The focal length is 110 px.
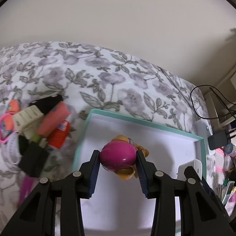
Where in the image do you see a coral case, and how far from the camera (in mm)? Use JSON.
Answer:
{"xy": [53, 121], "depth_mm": 158}

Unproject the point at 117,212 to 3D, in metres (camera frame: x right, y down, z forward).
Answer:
(-0.001, 0.161, 0.140)

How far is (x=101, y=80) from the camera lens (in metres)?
0.265

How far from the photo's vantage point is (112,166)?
10.0 cm

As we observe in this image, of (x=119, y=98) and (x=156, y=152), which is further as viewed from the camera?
(x=119, y=98)

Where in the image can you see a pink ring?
(3, 127)

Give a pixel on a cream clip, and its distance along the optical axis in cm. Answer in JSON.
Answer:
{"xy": [28, 116], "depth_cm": 13.9}

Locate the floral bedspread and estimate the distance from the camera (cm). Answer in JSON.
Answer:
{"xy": [99, 76], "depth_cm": 27.1}

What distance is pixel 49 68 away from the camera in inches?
9.79

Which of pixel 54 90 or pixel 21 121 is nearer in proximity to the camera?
pixel 21 121

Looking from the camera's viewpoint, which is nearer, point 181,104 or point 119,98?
point 119,98

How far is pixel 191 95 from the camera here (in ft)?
1.187

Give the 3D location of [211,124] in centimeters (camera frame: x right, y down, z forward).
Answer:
(41.8, 2.0, 36.8)

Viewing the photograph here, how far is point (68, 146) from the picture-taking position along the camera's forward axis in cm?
17.8

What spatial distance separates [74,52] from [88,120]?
0.269 meters

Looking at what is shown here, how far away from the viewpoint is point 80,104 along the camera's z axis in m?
0.221

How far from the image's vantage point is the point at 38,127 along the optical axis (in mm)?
152

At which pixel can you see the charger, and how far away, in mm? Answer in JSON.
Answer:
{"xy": [198, 167], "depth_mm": 141}

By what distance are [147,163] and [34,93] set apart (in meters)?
0.267

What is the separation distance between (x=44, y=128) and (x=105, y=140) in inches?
4.29

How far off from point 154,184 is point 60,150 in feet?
0.540

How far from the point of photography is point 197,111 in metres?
0.330
